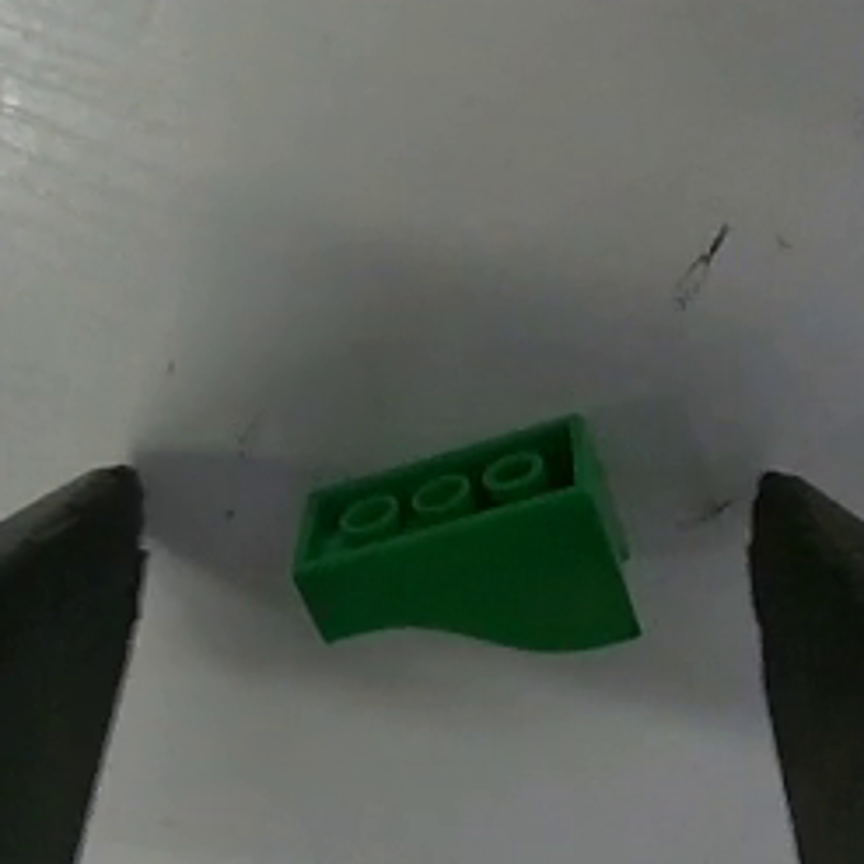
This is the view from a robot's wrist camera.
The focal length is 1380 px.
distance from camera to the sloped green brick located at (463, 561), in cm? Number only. 13.9
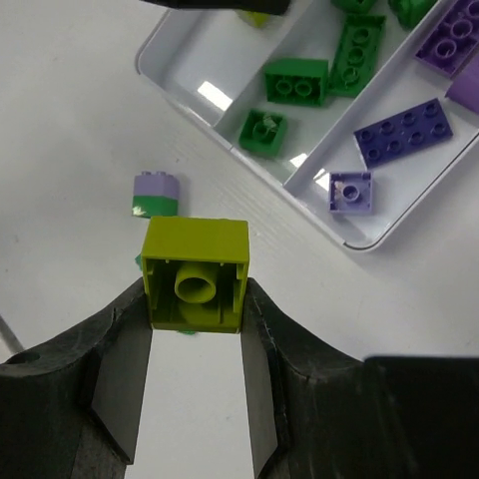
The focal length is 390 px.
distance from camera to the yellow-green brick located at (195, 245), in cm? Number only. 11.9
